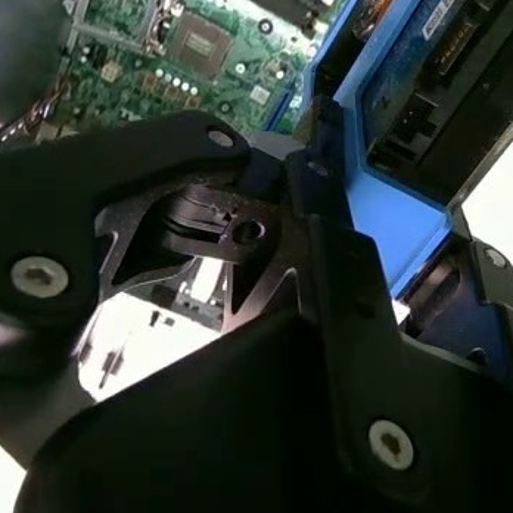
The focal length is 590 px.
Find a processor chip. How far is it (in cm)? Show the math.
Pixel: (199, 46)
Edges: (174, 32), (224, 57)
Apparent size = √((224 − 174)² + (57 − 32)²) = 56 px
Real size ≈ 4.1 cm
Distance from the camera = focal length × real size ÷ apparent size = 590 × 4.1 ÷ 56 = 43.2 cm
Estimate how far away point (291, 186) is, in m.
0.11
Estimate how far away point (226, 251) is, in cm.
11.1
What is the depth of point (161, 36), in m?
0.44
